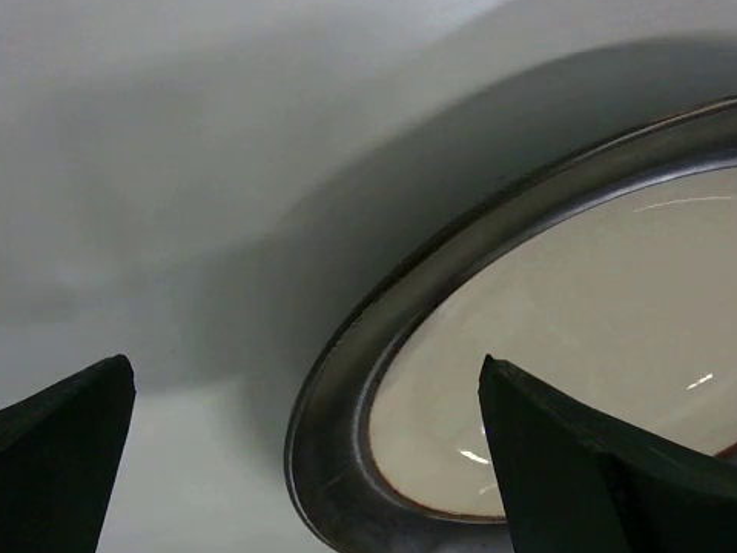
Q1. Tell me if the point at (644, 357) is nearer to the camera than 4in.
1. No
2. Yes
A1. 1

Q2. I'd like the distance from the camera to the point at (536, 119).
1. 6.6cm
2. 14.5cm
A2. 2

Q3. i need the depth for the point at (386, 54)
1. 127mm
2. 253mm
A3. 1

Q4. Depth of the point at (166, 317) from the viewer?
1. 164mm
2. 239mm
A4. 1

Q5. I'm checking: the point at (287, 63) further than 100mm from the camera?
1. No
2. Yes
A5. 2

